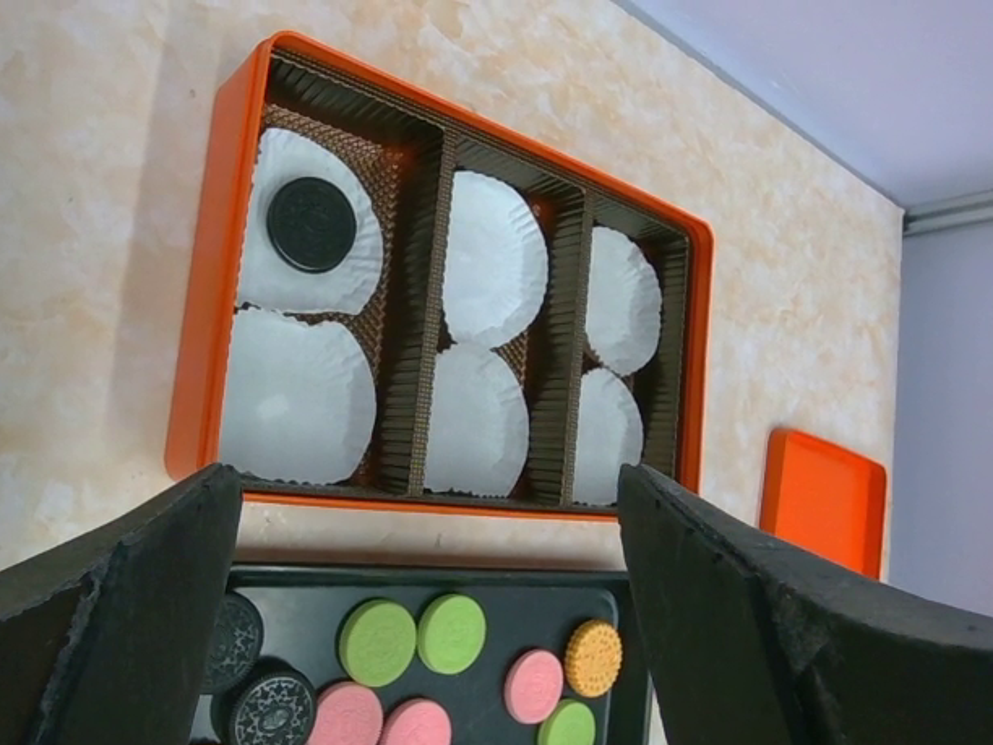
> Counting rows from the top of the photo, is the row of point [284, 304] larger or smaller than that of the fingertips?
Smaller.
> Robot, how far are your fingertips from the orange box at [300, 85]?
Approx. 9.8 in.
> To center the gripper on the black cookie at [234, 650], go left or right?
Left.
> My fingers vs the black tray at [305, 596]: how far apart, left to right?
Left: 2.4 in.
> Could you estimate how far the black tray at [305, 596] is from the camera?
Approx. 14.0 in.
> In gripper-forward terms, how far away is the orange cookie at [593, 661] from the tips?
Approx. 3.1 in.
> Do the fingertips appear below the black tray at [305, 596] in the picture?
No.
